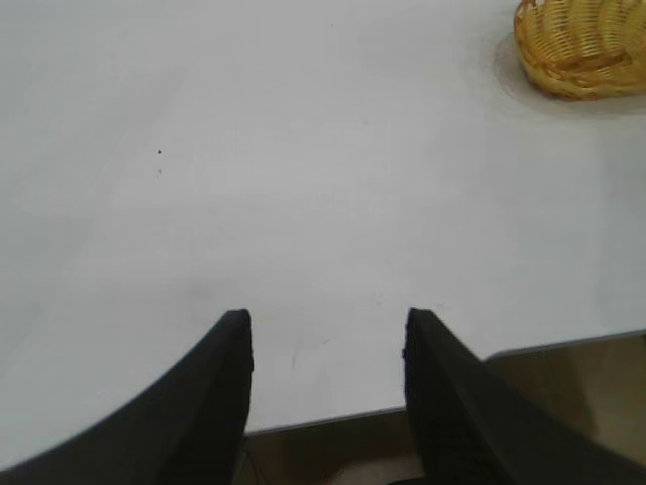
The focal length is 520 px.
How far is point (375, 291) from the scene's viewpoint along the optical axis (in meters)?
0.363

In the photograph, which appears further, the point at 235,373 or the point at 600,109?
the point at 600,109

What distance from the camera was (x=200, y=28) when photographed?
1.587 feet

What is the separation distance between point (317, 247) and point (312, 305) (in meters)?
0.045

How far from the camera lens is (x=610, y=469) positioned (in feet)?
0.210

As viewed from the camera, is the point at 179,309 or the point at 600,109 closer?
the point at 179,309

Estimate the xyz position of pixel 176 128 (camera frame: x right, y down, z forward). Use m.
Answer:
(-0.125, -0.082, 0.426)

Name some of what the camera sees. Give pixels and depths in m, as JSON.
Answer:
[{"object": "basket", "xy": [584, 44], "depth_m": 0.471}]

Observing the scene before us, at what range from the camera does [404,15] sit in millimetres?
503

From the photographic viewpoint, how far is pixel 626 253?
0.384 metres

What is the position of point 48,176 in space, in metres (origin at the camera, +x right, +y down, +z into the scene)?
(-0.213, -0.040, 0.399)

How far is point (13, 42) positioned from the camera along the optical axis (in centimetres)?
46.6

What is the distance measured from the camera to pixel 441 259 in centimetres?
37.7

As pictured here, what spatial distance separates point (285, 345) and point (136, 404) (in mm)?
266

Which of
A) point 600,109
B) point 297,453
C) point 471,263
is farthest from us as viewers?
point 600,109

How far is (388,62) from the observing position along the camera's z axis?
18.58 inches

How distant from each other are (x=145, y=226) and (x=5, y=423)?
148mm

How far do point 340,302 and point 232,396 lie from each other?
25.8 centimetres
